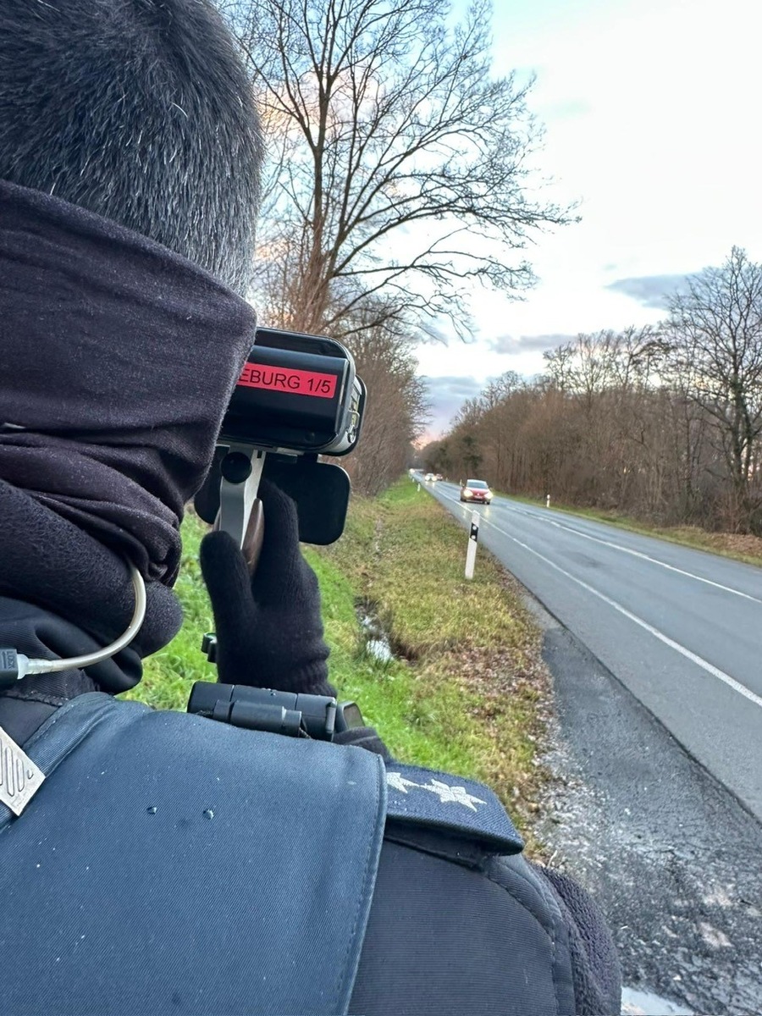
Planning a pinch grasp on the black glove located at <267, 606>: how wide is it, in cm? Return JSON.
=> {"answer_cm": 9.1}
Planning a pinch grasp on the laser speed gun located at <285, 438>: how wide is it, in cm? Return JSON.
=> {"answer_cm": 10.5}
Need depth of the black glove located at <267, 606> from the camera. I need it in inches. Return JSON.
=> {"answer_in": 33.8}
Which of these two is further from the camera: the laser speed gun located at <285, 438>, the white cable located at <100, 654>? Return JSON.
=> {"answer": "laser speed gun"}
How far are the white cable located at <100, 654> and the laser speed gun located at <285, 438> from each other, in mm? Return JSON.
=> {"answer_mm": 297}
